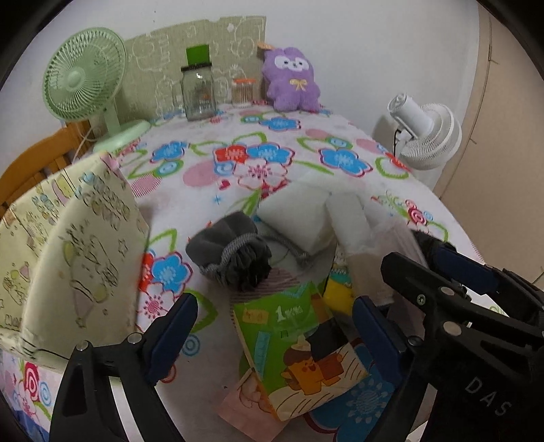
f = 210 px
> if the fingers only open to 0.92 inches, is the grey pouch seen at 235,255 too wide for them? Write 1 for yes and 0 for no.
1
> To get the green tissue pack seen at 299,342 onto the grey pouch seen at 235,255, is the required image direction down or up?
up
